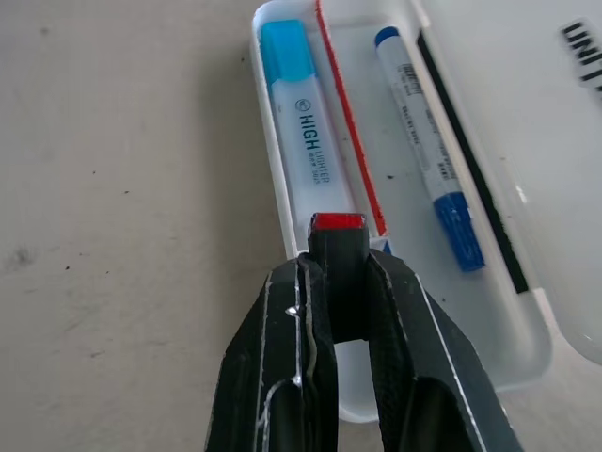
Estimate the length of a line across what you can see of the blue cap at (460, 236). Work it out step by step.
True size ≈ 3.4 cm
Edges: (447, 194), (472, 271)
Size in pixels = √((472 − 447)² + (271 − 194)²) = 81 px
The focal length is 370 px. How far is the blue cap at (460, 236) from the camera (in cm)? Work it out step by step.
Depth = focal length × true size / size in pixels = 370 × 3.4 / 81 = 15.5 cm
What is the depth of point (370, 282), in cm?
8.5
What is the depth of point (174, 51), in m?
0.206
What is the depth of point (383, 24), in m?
0.209
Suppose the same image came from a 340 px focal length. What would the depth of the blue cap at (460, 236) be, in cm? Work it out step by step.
Depth = focal length × true size / size in pixels = 340 × 3.4 / 81 = 14.3 cm
